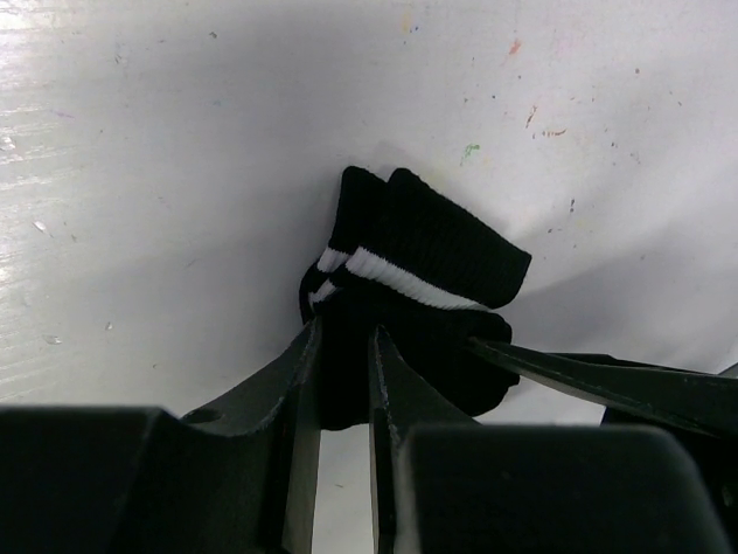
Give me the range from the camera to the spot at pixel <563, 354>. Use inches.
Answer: 7.1 in
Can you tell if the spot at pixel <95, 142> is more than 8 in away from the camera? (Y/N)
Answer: N
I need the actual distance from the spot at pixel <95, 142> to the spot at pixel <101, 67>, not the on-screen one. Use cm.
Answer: 1.9 cm
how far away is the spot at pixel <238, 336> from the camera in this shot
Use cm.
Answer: 15.8 cm
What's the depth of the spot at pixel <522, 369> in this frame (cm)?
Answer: 16.2 cm
